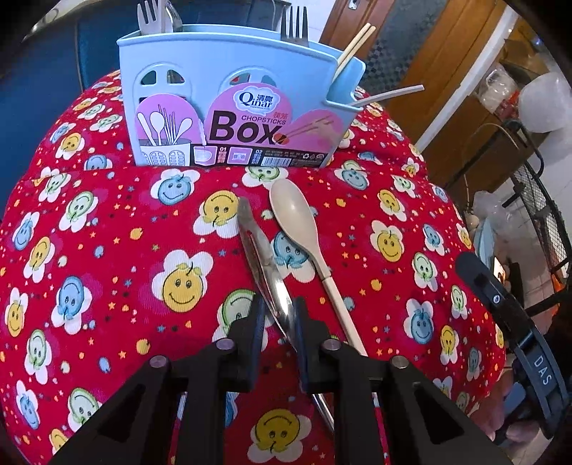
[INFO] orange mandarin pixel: Not in the image
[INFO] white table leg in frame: N
[INFO] depth of the spot at 102,276 (cm): 10.5
